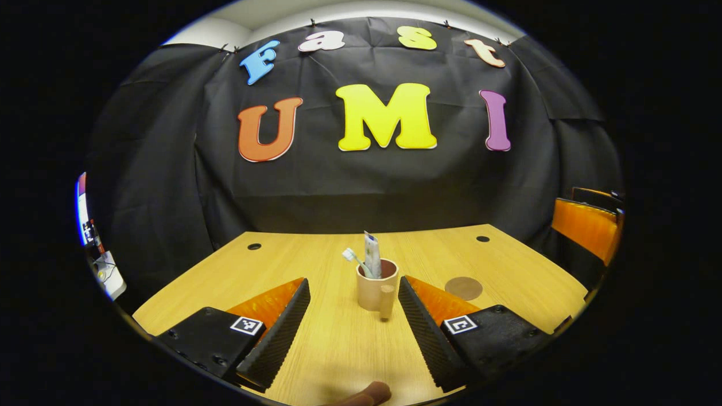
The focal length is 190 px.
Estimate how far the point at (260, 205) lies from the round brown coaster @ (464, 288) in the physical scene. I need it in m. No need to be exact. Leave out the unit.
0.70

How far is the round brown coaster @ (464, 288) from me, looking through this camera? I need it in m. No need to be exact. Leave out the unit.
0.29

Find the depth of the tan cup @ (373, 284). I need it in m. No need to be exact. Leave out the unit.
0.25

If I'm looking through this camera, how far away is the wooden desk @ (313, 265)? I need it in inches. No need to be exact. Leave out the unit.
17

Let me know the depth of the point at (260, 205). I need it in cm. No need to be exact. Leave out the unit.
62

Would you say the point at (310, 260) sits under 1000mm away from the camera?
yep

